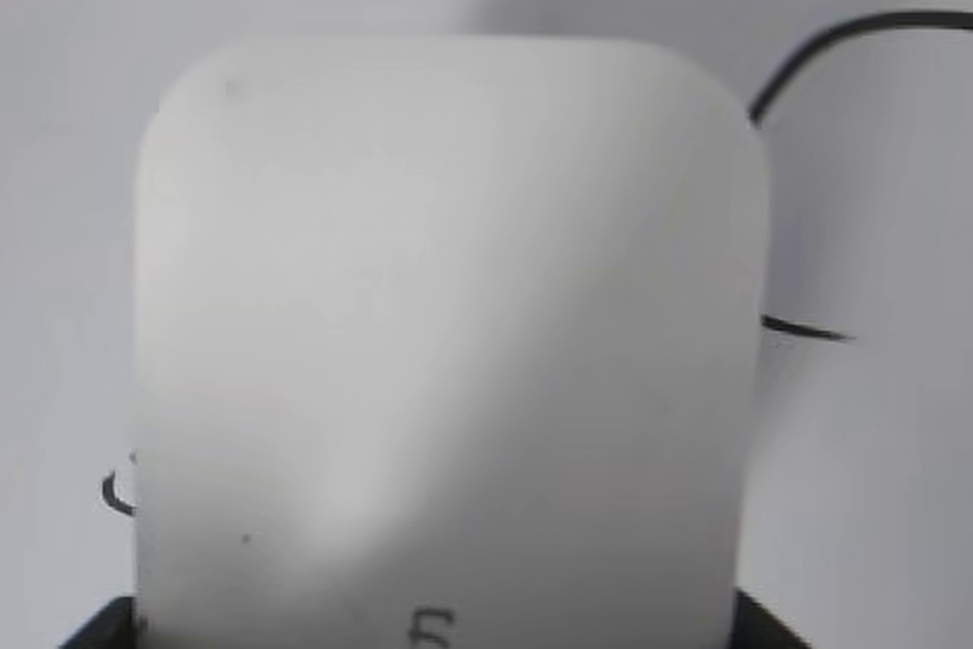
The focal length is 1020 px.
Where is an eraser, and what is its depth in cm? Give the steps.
Position in the image: (438, 459)
Edges: (137, 510), (739, 510)
Span in the image = 739 - 137 = 602 px
Actual span: about 6.0 cm
Distance = focal length * actual span / span in the image = 1020 * 6.0 / 602 = 10.2 cm
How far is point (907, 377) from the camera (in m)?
0.23
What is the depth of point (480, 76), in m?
0.10
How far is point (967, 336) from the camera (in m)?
0.23
